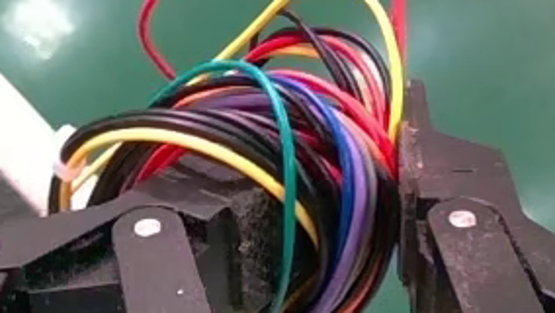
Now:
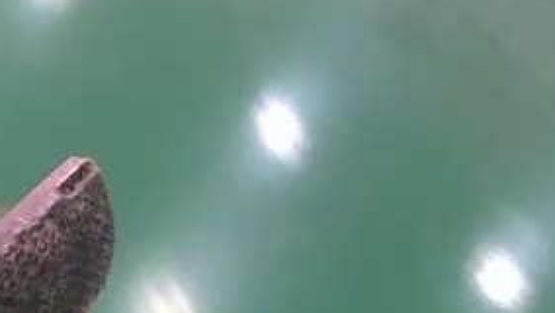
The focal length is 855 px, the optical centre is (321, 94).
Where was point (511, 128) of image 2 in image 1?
out of view
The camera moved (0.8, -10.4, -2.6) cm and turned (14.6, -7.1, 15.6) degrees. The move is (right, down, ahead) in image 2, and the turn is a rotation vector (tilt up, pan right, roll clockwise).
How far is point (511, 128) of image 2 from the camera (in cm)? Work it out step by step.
Match in image 1: out of view, so can't triangulate
Depth ≈ 264.3 cm
